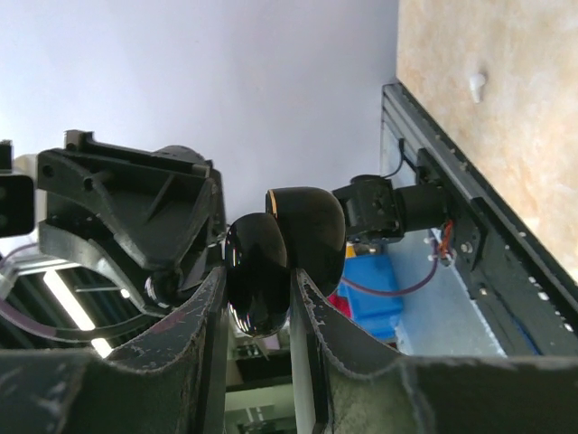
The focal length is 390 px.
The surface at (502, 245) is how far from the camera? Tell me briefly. About 41.9 cm.
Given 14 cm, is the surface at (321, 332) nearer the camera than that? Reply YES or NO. YES.
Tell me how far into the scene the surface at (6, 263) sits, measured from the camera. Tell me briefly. Roughly 90.4 cm.
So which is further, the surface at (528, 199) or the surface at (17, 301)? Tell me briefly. The surface at (17, 301) sits farther back.
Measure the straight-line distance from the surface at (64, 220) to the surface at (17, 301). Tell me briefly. Roughly 287.2 cm.
